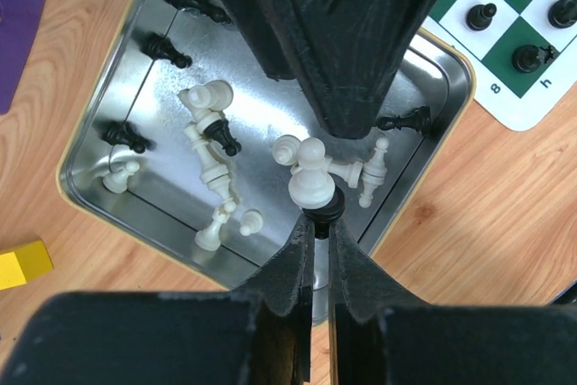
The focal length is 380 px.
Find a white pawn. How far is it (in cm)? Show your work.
Location: (114, 179)
Edges: (109, 189), (136, 162)
Size in pixels = √((136 - 109)² + (189 - 162)²) = 38 px
Real size ≈ 2.5 cm
Depth = focal length × real size / size in pixels = 380 × 2.5 / 38 = 25.0 cm
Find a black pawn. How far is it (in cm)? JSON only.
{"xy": [481, 13], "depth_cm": 23.0}
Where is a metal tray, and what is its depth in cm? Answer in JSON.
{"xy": [161, 210], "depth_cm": 27.2}
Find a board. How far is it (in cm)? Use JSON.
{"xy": [517, 95], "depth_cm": 24.8}
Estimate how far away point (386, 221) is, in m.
0.23
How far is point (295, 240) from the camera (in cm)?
11.3
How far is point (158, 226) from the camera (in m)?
0.25
